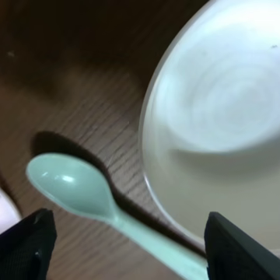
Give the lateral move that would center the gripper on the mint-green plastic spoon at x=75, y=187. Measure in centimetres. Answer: It's 3.0 cm to the left.
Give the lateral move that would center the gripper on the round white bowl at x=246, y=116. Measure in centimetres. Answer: It's 6.6 cm to the right.
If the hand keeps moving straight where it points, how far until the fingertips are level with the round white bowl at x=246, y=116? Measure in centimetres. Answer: The round white bowl at x=246, y=116 is 6.0 cm ahead.
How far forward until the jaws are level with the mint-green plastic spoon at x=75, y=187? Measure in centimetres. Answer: 4.9 cm.
